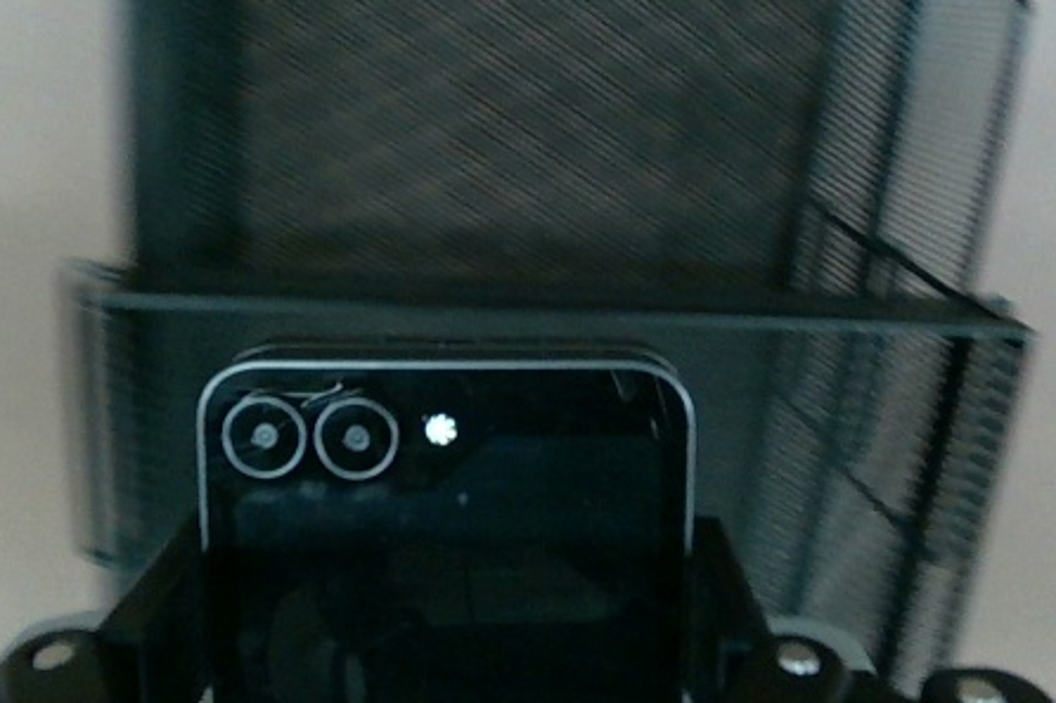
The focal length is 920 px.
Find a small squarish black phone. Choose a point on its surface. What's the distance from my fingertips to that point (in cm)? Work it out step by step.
Where the fingertips would meet: pixel (461, 552), depth: about 16.4 cm
Small squarish black phone: pixel (446, 533), depth: about 14.0 cm
Forward = object depth - fingertip depth = 14.0 - 16.4 = -2.4 cm
Right of the fingertips: about -0.1 cm
Down from the fingertips: about -1.2 cm
Distance = sqrt(forward^2 + right^2 + down^2) = sqrt((-2.4)^2 + (-0.1)^2 + (-1.2)^2) = 2.7 cm
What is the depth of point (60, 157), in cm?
35.3
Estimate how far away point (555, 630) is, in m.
0.142
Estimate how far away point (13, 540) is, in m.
0.393
